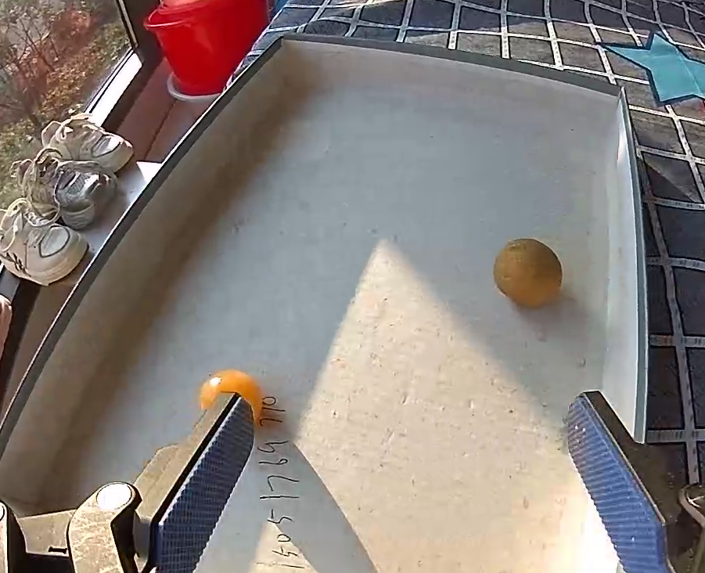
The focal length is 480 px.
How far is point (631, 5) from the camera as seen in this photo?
1.134 ft

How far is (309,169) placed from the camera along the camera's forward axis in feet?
0.799

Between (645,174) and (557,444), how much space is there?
6.57 inches

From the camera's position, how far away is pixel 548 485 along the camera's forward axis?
0.146m

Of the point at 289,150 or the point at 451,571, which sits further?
the point at 289,150

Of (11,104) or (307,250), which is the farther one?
(11,104)

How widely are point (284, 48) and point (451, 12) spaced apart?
0.161 m

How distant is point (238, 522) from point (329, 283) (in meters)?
0.102

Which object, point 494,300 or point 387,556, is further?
point 494,300

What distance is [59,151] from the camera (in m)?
0.776

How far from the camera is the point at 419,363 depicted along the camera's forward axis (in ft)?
0.582

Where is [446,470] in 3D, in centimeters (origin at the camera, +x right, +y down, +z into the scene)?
(3.1, 6.3, 15.4)

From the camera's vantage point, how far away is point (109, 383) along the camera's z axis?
183mm

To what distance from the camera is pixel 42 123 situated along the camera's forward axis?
35.58 inches

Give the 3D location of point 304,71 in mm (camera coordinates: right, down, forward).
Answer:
(-32, -133, 280)

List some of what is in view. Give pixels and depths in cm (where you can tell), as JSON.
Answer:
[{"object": "small orange fruit", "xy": [228, 389]}, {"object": "brown round fruit", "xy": [527, 272], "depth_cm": 17.0}]

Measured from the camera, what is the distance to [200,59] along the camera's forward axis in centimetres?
105.9
